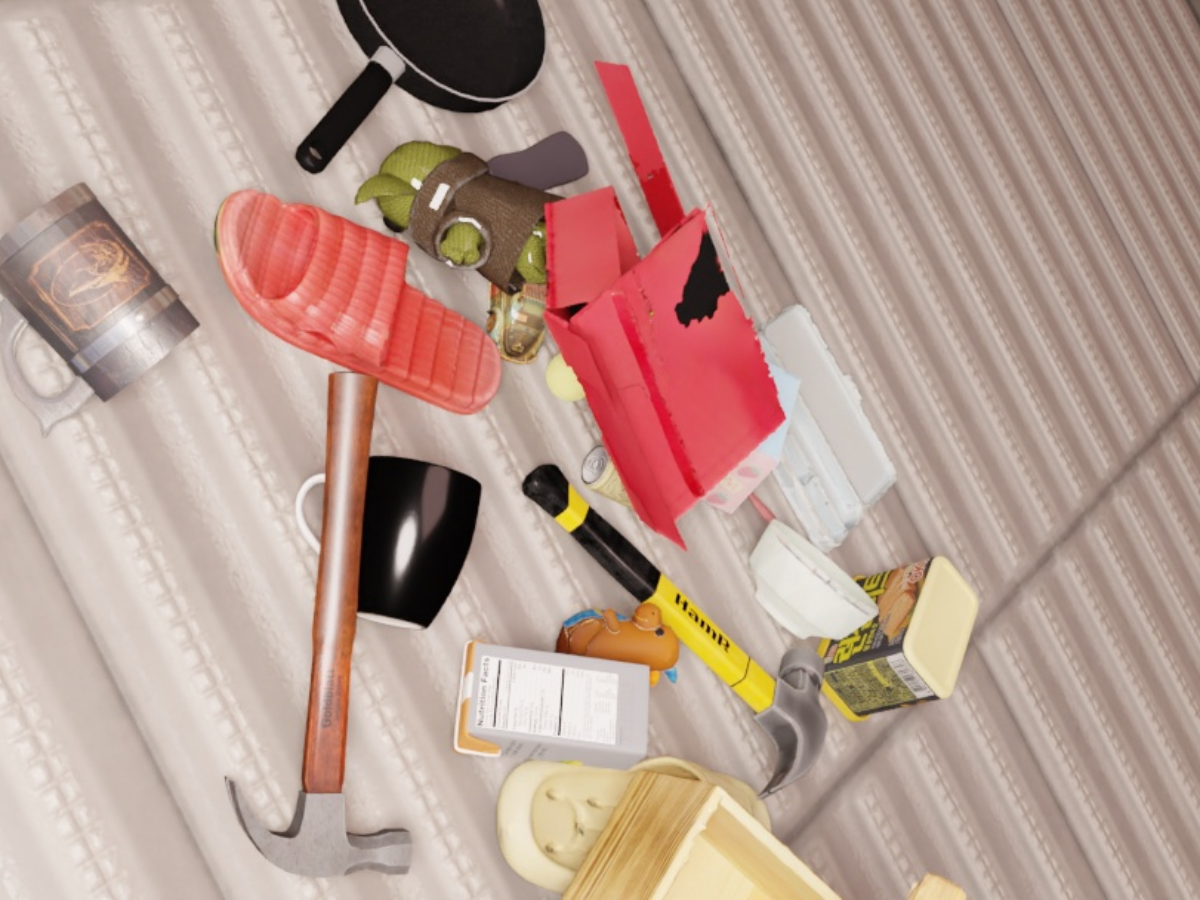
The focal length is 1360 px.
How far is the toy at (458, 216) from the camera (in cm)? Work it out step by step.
Endpoints: (360, 185), (547, 282)
Physical size ≈ 15.8 cm
Size in pixels = sqrt((547 - 360)^2 + (282 - 185)^2) = 211 px
Depth = focal length * physical size / size in pixels = 1360 * 15.8 / 211 = 101.8 cm
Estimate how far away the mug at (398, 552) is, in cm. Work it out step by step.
Endpoints: (293, 510), (479, 510)
Physical size ≈ 12.2 cm
Size in pixels = 479 - 293 = 186 px
Depth = focal length * physical size / size in pixels = 1360 * 12.2 / 186 = 89.2 cm
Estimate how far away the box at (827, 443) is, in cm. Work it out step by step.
Endpoints: (762, 328), (859, 523)
Physical size ≈ 20.6 cm
Size in pixels = sqrt((859 - 762)^2 + (523 - 328)^2) = 218 px
Depth = focal length * physical size / size in pixels = 1360 * 20.6 / 218 = 128.5 cm
